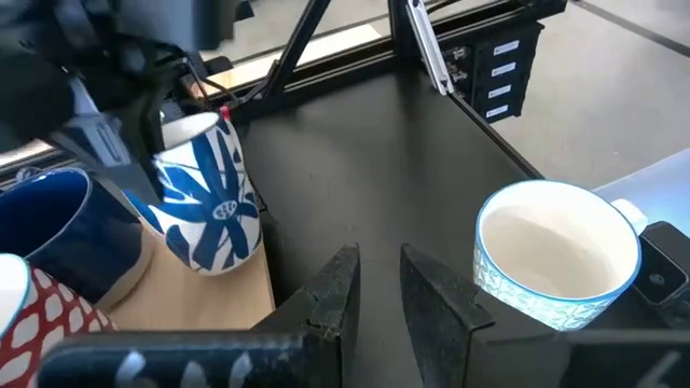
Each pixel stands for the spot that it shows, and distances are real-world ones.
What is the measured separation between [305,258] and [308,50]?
413 mm

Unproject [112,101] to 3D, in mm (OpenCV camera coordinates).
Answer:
(-122, -49, 179)

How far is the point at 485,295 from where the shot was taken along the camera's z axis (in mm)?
72

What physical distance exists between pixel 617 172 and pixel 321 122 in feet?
4.563

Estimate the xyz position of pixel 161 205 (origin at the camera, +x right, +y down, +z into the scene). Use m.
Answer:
(-0.126, 0.005, 0.234)

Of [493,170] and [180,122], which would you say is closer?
[180,122]

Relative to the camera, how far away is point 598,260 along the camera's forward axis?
8.15 inches

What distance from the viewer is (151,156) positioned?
0.216 meters

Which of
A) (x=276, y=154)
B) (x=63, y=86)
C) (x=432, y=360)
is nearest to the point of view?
(x=432, y=360)

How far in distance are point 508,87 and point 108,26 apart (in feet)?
2.040

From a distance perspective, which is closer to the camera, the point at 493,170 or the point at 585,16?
the point at 493,170

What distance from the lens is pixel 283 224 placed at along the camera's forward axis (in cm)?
37.8

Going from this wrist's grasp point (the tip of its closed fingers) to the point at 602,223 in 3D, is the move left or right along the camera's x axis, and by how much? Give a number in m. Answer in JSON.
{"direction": "right", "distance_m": 0.140}

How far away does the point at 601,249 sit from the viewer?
20.6 centimetres

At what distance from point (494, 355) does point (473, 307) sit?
1.6 centimetres

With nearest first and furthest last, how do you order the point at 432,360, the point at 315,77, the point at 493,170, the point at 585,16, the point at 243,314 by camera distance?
1. the point at 432,360
2. the point at 243,314
3. the point at 493,170
4. the point at 315,77
5. the point at 585,16

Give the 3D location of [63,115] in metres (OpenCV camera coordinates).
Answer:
(-0.136, -0.039, 0.164)

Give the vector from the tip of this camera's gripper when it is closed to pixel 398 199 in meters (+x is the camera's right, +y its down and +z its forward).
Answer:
(0.043, -0.016, 0.264)

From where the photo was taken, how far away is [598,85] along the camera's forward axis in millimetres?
1703

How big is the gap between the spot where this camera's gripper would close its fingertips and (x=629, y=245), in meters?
0.161

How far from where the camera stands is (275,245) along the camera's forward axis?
36.1 centimetres

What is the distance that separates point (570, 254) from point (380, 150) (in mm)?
247

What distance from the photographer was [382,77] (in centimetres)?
53.6

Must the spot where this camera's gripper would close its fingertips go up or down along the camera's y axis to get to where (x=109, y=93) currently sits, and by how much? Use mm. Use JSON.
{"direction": "up", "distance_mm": 71}

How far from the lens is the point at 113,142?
192mm

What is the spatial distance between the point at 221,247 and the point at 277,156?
0.209m

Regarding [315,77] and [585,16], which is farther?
[585,16]
